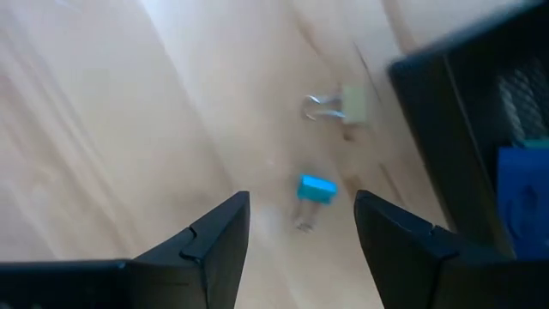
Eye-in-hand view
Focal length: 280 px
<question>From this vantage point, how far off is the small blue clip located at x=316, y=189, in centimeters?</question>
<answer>11.7 centimeters</answer>
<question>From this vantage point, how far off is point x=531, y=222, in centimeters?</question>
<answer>11.1 centimeters</answer>
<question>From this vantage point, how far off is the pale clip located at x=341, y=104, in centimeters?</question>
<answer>11.5 centimeters</answer>
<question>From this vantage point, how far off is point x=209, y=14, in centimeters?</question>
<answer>10.9 centimeters</answer>
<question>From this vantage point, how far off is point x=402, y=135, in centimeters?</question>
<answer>11.8 centimeters</answer>
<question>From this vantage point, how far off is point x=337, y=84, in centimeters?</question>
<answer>11.4 centimeters</answer>
